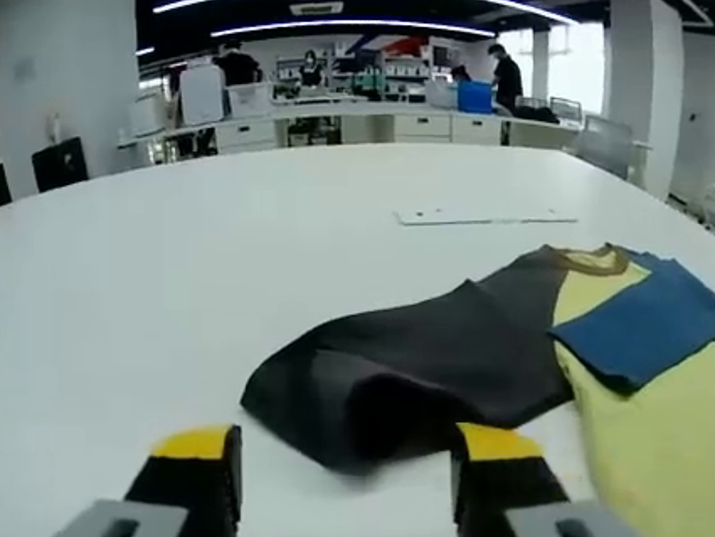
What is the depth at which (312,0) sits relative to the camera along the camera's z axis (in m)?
4.72

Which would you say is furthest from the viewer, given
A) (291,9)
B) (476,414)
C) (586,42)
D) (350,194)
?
(291,9)

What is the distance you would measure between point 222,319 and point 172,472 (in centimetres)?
21.7

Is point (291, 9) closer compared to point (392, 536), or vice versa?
point (392, 536)

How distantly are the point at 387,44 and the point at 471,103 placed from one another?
4338 mm

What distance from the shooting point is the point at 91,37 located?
5.513 feet

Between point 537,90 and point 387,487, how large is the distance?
22.239 ft

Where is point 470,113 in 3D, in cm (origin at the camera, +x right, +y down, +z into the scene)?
(84.9, -116.0, 239.2)

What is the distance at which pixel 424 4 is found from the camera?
5013 mm

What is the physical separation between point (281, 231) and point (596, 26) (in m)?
6.04

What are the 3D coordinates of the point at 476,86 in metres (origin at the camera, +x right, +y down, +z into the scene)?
(0.893, -1.348, 2.284)

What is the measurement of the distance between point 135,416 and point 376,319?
0.621ft

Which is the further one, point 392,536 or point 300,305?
point 300,305

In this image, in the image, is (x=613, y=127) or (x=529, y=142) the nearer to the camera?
(x=613, y=127)

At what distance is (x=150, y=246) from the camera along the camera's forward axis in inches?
16.11

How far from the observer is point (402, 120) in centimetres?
219.2

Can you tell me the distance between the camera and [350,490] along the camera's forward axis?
0.500 ft

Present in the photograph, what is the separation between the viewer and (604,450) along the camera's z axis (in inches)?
6.01

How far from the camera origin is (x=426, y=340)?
9.80 inches

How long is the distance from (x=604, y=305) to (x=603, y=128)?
112.78 inches

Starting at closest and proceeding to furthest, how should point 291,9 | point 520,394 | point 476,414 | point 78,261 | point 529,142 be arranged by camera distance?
point 476,414 → point 520,394 → point 78,261 → point 529,142 → point 291,9

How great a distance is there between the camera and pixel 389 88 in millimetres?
5231

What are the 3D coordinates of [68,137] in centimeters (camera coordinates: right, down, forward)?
(-191.2, -90.5, 165.9)
